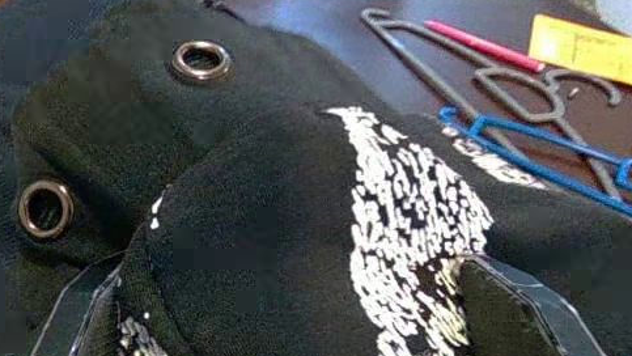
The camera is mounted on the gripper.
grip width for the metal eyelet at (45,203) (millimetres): 12
